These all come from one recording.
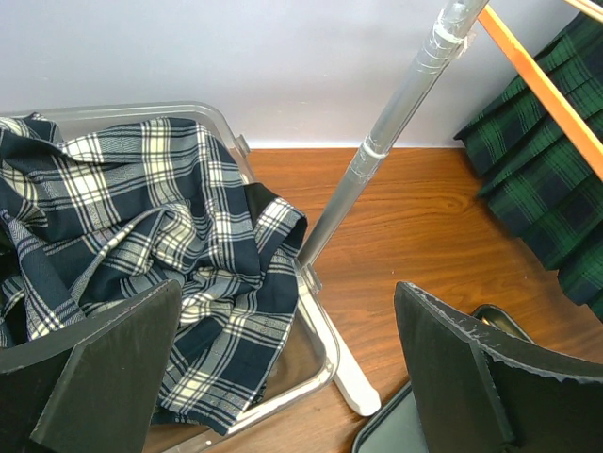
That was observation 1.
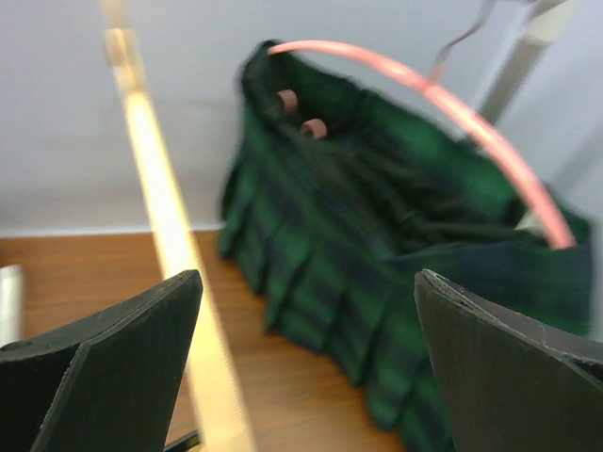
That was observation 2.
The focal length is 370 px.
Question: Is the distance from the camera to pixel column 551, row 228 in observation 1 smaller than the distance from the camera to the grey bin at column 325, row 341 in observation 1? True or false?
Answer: false

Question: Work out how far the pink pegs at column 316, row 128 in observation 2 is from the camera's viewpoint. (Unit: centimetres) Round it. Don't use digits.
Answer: thirty-nine centimetres

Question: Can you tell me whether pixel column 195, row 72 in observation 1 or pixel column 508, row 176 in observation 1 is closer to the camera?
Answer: pixel column 195, row 72 in observation 1

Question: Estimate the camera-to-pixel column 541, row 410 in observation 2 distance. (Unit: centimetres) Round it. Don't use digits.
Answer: seven centimetres

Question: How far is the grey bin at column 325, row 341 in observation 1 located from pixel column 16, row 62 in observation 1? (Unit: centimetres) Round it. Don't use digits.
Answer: forty-eight centimetres

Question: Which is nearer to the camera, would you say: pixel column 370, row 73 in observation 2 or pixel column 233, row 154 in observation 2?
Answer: pixel column 370, row 73 in observation 2

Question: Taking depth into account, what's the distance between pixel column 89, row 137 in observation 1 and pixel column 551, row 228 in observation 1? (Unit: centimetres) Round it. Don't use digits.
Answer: seventy-one centimetres

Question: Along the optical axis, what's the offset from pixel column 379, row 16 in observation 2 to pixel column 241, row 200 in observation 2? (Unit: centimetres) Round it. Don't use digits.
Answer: eight centimetres

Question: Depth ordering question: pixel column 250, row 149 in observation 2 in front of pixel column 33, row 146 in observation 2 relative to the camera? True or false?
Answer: true

